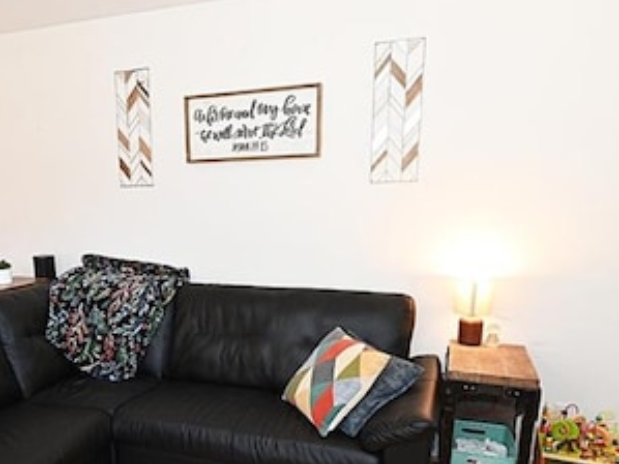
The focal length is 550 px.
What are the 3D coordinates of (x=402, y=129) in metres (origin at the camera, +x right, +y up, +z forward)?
(0.43, 0.48, 2.93)

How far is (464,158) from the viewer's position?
2.87m

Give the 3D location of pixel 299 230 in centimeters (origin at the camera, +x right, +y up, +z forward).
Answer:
(-8, -1, 310)

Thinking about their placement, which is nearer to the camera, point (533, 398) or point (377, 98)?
point (533, 398)

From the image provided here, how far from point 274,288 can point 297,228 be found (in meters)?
0.36

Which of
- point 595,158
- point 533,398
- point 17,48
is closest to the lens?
point 533,398

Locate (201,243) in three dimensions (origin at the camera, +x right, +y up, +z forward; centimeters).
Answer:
(-66, -8, 325)

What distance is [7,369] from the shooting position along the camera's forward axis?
245 cm

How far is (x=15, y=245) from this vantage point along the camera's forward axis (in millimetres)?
3601

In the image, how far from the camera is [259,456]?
7.18ft

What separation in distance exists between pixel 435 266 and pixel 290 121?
3.49 feet

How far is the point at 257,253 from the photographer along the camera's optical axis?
3.17 meters

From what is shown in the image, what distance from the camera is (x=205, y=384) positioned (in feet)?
9.09

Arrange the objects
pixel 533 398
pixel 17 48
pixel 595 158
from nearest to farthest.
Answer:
pixel 533 398, pixel 595 158, pixel 17 48

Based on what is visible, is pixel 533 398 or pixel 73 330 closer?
pixel 533 398

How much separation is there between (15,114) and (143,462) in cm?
245

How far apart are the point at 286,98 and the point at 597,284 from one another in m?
1.75

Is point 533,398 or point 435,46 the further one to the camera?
point 435,46

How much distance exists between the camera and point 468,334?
8.98ft

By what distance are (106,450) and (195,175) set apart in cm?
160

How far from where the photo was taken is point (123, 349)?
9.12 feet

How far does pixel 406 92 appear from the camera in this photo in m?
2.91

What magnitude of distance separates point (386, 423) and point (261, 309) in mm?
980
